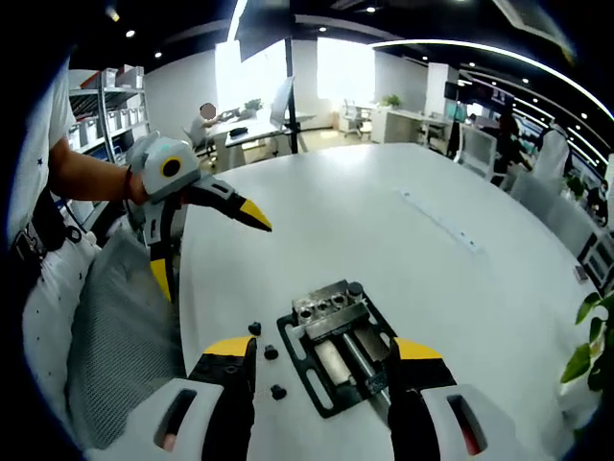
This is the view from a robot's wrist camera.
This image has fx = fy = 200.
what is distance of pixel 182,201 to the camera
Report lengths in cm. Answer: 24.6
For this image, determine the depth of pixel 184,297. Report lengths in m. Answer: 0.299
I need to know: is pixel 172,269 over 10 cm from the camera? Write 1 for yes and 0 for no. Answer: 1
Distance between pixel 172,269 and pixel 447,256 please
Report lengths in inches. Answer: 18.2
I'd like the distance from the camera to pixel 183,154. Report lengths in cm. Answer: 18.3
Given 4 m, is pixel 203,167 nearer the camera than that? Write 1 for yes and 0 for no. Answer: 1
